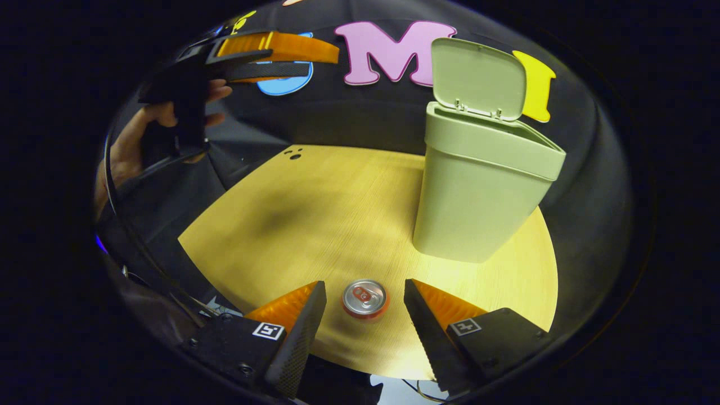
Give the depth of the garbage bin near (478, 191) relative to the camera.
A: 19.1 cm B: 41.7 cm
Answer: A
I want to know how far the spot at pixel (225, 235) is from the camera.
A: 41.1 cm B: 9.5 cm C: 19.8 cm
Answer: A
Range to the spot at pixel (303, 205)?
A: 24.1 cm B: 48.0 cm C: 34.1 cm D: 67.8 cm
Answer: B
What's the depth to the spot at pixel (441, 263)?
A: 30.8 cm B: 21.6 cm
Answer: A
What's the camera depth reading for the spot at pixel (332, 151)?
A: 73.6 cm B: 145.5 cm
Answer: A
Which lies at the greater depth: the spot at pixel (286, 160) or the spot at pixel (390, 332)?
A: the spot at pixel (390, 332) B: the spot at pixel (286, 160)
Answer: B
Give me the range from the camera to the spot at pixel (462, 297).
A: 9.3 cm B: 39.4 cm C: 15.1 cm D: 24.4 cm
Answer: D
